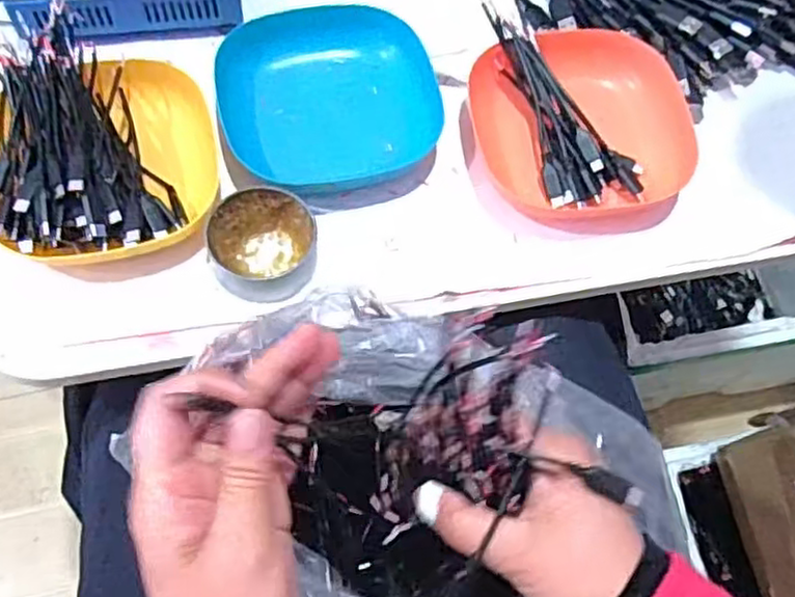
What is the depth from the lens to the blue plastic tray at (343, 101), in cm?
48.5
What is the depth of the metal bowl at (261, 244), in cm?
43.8
